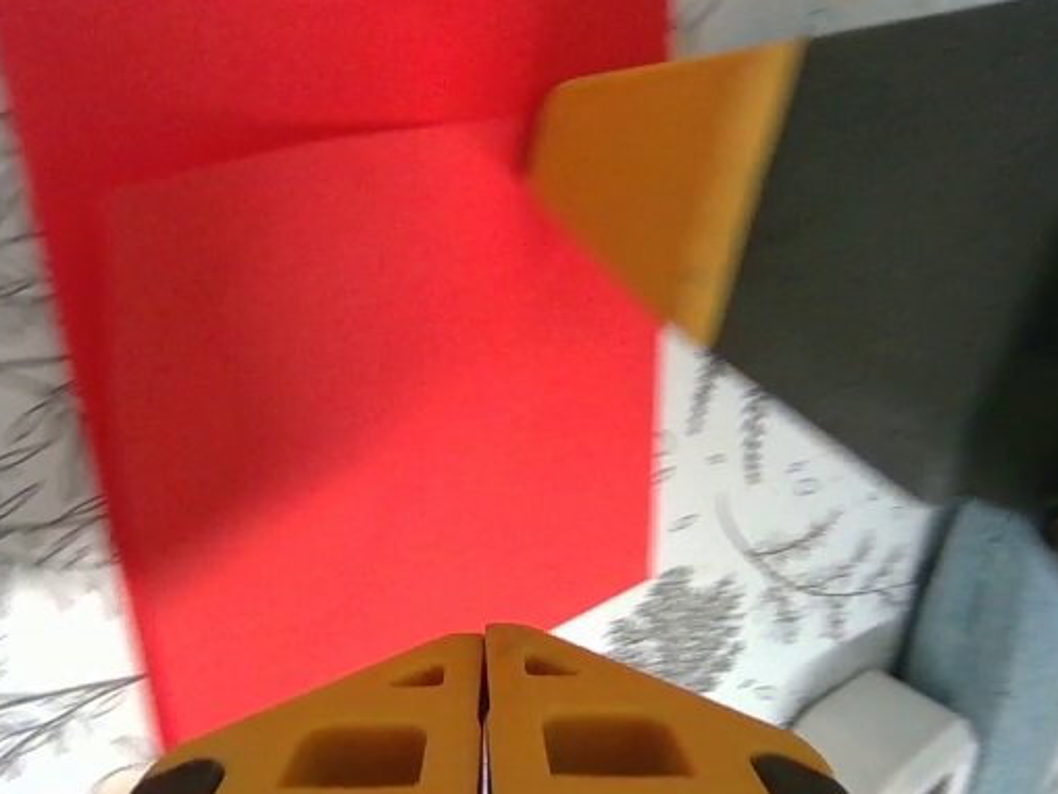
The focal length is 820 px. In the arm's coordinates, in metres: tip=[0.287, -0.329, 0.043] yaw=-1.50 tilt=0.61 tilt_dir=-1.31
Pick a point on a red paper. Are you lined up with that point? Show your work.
Red paper: pixel (382, 388)
Where the gripper would land if lowered vertically: (344, 535)
Error right in the image ≈ 0.009 m
Error up in the image ≈ 0.022 m
Image right, in the arm's axes = (cos(yaw), sin(yaw)) = (cos(-1.50), sin(-1.50)) = (0.071, -0.997)
Image up, in the arm's axes = (-sin(yaw), cos(yaw)) = (0.997, 0.071)
Move = error right × image right + error up × image up = 0.009 × (0.071, -0.997) + 0.022 × (0.997, 0.071) = (0.023, -0.007) m
Goal = tip + move = (0.287, -0.329) + (0.023, -0.007) = (0.310, -0.336) m
Distance to move = √(0.023² + (-0.007)²) = 0.024 m
Lined up (within 0.02 m)? 0.024 ≥ 0.02, so no
